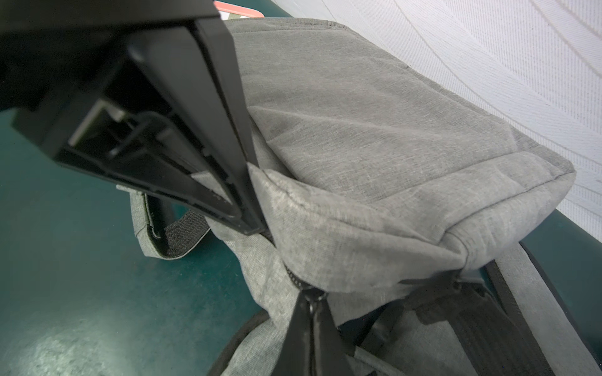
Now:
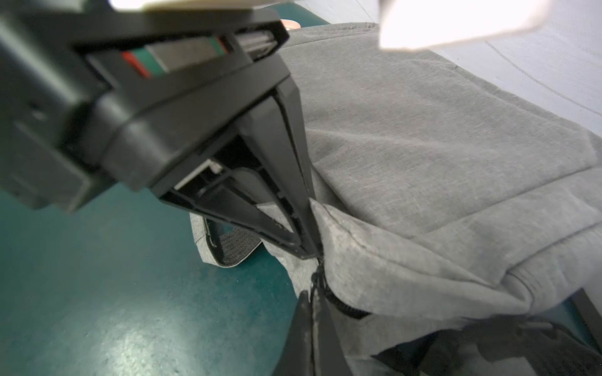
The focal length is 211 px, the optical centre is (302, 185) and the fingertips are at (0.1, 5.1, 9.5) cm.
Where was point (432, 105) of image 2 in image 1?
[385, 96]
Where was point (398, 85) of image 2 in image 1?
[355, 77]
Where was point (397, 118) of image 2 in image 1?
[353, 105]
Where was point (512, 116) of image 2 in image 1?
[453, 109]
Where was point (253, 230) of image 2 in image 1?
[189, 204]
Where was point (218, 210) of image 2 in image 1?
[138, 176]
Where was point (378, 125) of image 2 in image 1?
[336, 109]
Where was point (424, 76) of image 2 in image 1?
[379, 72]
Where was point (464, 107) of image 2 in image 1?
[414, 100]
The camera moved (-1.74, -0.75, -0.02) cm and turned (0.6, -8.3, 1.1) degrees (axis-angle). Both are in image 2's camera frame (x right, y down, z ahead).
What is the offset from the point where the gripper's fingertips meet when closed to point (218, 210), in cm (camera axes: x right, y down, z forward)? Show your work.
Match in image 1: (138, 176)
Lens distortion: small
With the camera's turn undone = (138, 176) rotated by (-0.6, 8.3, -1.1) degrees = (182, 182)
Parallax in x = 182 − 218 = -36 px
Pixels from centre = 182 − 302 = -120 px
Depth = (focal length × move right − pixels from centre × move ahead) / parallax = (211 × (-1.74) − (-120) × (-0.02)) / (-36) = (-367.14 − 2.4) / (-36) = -369.54 / (-36) = 10.3 cm
Right of the camera = (x − centre x) × depth / focal length = (218 − 302) × 10.3 / 211 = -4.1 cm
Down from the camera = (y − centre y) × depth / focal length = (210 − 185) × 10.3 / 211 = 1.2 cm
From the fingertips = (right, down, depth) − fingertips = (-4.1, 1.2, 10.3) − (0.1, 5.1, 9.5) = (-4.2, -3.9, 0.8) cm
Is that point where the fingertips would close? no
